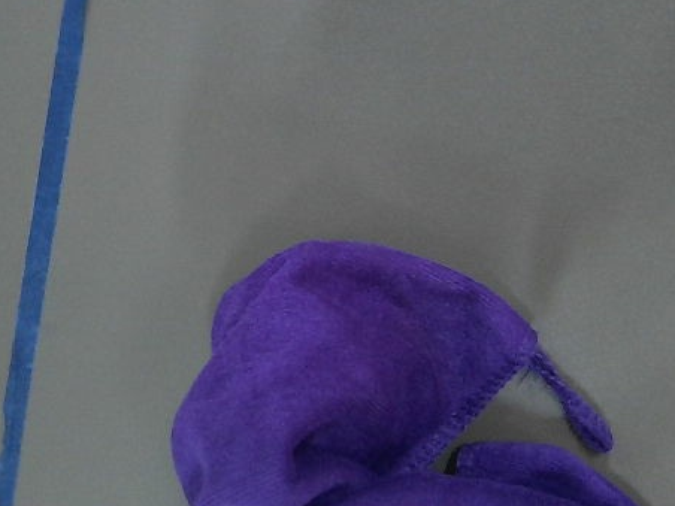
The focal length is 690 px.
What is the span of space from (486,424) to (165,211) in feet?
0.46

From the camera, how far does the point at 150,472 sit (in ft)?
0.89

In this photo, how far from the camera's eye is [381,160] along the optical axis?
9.29 inches

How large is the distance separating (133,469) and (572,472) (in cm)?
16.4

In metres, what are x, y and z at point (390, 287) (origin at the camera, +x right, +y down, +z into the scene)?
(0.017, 0.011, 0.228)

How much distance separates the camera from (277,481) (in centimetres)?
17.5

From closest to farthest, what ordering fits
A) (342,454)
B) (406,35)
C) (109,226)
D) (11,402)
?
1. (342,454)
2. (406,35)
3. (109,226)
4. (11,402)

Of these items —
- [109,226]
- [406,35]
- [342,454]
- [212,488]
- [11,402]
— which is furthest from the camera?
[11,402]

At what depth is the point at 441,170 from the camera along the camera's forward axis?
0.767 ft

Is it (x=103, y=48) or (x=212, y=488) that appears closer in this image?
(x=212, y=488)

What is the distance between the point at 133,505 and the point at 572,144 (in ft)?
0.70

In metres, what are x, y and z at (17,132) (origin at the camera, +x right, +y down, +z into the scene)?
(-0.118, -0.045, 0.251)

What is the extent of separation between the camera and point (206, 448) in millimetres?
192

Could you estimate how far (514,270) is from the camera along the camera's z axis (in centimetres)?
23.7

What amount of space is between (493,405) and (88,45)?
19.2 centimetres

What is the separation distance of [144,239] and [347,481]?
118 mm

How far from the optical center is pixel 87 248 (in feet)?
0.84

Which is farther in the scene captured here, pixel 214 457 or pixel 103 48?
pixel 103 48

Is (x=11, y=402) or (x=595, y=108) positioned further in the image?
(x=11, y=402)

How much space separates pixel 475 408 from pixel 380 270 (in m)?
0.06

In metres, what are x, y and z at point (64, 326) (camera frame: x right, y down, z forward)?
(-0.106, 0.028, 0.264)

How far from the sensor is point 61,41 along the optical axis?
242 mm

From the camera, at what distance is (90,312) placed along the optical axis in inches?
10.28
